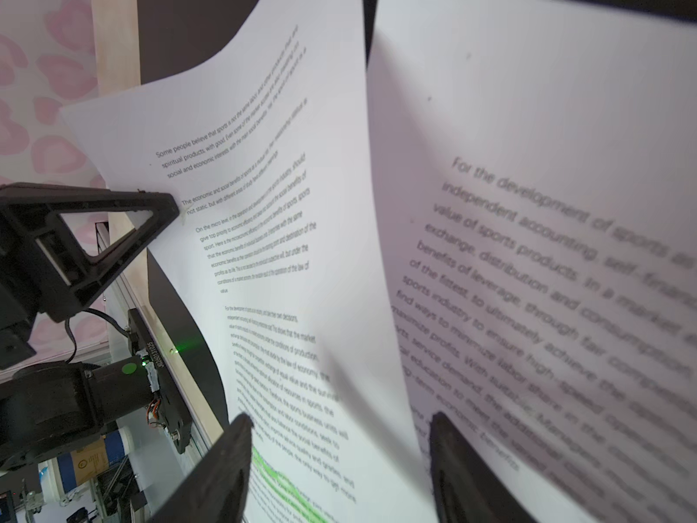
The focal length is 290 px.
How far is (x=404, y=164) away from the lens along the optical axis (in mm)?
96

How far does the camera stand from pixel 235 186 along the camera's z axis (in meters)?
0.164

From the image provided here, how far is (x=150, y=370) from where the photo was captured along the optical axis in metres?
0.355

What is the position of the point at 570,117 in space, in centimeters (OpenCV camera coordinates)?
(5.2, -3.2, 7.1)

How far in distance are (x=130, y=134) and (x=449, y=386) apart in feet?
0.734

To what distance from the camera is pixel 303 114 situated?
114mm

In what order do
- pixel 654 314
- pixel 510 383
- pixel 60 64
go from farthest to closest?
pixel 60 64
pixel 510 383
pixel 654 314

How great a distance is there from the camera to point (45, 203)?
0.140 m

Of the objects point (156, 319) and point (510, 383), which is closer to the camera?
point (510, 383)

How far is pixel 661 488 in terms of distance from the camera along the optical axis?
0.072m

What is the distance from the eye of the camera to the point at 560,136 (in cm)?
7.3

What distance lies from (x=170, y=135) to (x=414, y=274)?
0.173 metres

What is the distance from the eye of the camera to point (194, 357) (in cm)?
28.0

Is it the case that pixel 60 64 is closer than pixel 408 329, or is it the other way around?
pixel 408 329

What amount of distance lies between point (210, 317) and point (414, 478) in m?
0.169

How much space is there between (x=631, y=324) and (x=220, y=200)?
18.6 centimetres

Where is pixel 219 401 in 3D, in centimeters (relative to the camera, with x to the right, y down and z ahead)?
(-11.3, 11.4, 25.1)

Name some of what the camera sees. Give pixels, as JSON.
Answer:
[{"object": "highlighted file", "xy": [275, 271]}]
